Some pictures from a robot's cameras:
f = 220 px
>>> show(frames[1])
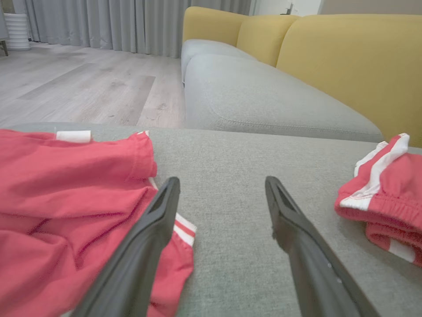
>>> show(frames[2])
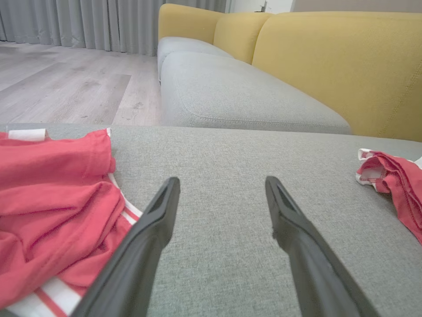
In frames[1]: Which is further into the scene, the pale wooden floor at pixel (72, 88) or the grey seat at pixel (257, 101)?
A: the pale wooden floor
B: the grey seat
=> A
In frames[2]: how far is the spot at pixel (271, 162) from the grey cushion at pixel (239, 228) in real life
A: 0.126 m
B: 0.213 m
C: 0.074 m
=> A
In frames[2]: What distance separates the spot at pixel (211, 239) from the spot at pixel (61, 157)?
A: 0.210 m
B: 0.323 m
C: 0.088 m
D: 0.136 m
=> D
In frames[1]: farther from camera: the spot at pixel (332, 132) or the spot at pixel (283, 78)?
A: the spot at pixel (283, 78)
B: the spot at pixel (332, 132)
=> A
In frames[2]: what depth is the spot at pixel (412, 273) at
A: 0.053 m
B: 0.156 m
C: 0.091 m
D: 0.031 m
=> B
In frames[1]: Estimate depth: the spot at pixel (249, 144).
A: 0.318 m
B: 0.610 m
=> A
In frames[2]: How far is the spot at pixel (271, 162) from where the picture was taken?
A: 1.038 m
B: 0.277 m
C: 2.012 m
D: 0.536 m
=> B
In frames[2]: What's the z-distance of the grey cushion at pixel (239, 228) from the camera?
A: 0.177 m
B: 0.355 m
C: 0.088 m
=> A
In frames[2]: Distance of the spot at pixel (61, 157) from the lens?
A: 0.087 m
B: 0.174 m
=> B
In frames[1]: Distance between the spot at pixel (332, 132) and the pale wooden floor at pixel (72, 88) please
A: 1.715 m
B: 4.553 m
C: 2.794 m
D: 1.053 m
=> A
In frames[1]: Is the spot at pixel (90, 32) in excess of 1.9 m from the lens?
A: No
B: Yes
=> B
